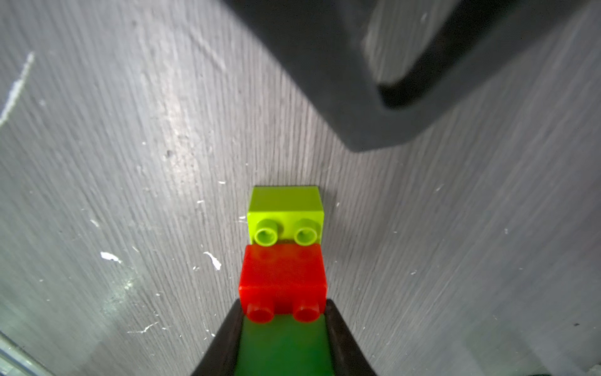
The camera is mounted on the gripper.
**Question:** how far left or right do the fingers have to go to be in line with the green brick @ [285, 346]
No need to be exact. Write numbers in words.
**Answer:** Two millimetres left

